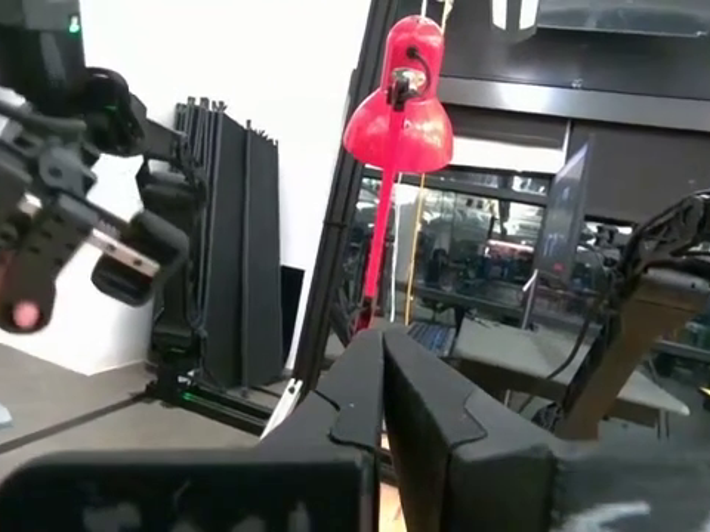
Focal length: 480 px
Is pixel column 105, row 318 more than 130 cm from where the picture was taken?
Yep
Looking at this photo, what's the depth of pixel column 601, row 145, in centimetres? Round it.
328 cm
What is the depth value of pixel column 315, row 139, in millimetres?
3292 mm
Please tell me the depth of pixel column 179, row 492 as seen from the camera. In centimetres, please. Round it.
3 cm
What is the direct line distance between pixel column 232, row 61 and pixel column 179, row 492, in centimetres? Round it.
346 cm
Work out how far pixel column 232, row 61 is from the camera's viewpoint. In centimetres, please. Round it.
311 cm
